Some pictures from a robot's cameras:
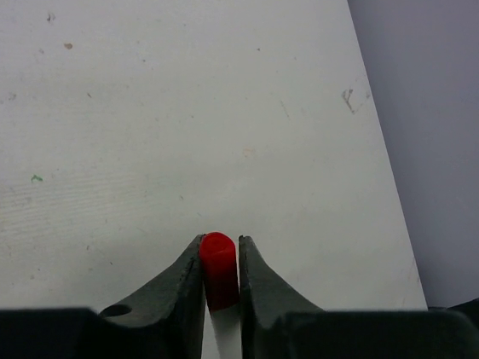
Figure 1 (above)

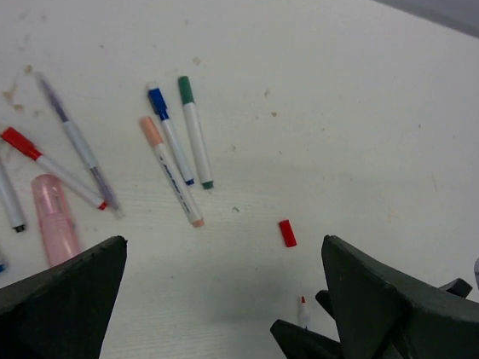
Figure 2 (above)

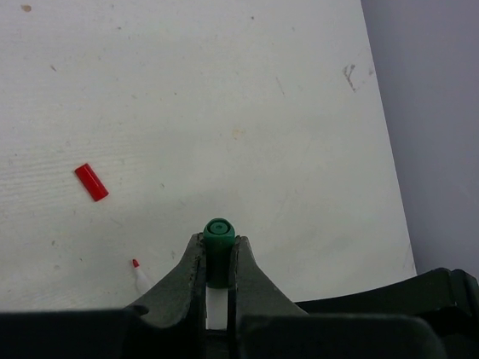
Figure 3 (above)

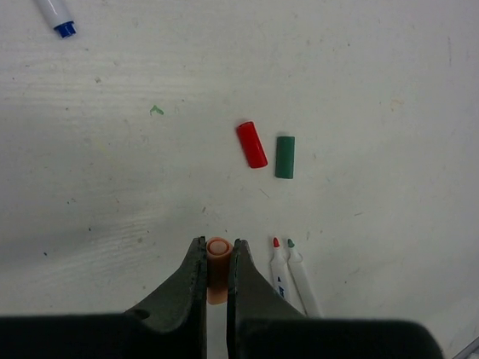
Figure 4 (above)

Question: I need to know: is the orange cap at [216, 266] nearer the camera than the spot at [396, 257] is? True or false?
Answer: True

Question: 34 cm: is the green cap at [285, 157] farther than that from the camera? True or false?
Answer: False

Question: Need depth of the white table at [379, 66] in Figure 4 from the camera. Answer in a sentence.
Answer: Relative to the camera, the white table at [379, 66] in Figure 4 sits at a depth of 28.8 cm.

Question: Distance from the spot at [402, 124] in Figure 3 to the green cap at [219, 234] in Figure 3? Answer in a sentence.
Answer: The segment joining the green cap at [219, 234] in Figure 3 and the spot at [402, 124] in Figure 3 has a length of 60.5 cm.

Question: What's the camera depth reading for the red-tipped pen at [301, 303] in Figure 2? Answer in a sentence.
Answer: In camera coordinates, the red-tipped pen at [301, 303] in Figure 2 has a depth of 37.5 cm.

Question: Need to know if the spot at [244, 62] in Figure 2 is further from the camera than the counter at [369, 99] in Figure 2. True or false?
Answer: False

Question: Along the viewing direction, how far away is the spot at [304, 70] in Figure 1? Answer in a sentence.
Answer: The camera is separated from the spot at [304, 70] in Figure 1 by 52.2 cm.

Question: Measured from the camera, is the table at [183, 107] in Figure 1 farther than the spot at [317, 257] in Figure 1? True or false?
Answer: False

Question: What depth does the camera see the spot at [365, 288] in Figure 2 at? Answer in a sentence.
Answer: The spot at [365, 288] in Figure 2 appears at a camera distance of 10.0 cm.

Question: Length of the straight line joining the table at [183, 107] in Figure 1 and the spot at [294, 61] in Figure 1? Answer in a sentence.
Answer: distance from the table at [183, 107] in Figure 1 to the spot at [294, 61] in Figure 1 is roughly 22.7 cm

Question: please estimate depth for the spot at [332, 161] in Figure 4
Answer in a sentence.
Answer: The z-distance from the camera to the spot at [332, 161] in Figure 4 is 27.5 cm.

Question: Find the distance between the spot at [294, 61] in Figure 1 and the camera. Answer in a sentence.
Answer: Measured from the camera, the spot at [294, 61] in Figure 1 is 50.9 cm away.

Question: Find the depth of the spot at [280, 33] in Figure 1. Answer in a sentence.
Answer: The spot at [280, 33] in Figure 1 lies at roughly 50.1 cm from the camera.

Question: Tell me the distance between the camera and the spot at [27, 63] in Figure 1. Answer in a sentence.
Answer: The distance from the camera to the spot at [27, 63] in Figure 1 comes out to 28.2 cm.

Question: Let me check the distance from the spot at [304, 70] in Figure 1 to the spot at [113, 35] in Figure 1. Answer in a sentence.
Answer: Measured in 3D, the distance from the spot at [304, 70] in Figure 1 to the spot at [113, 35] in Figure 1 is 29.7 cm.

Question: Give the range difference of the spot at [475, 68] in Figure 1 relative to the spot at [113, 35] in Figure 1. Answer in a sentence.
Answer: From the viewpoint, the spot at [475, 68] in Figure 1 is farther than the spot at [113, 35] in Figure 1 by approximately 22.2 cm.

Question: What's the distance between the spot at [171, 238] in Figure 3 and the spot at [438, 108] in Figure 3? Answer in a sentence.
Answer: The distance from the spot at [171, 238] in Figure 3 to the spot at [438, 108] in Figure 3 is 52.6 cm.

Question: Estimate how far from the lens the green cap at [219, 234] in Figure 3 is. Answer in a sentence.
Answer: The green cap at [219, 234] in Figure 3 sits 12.9 cm from the camera.

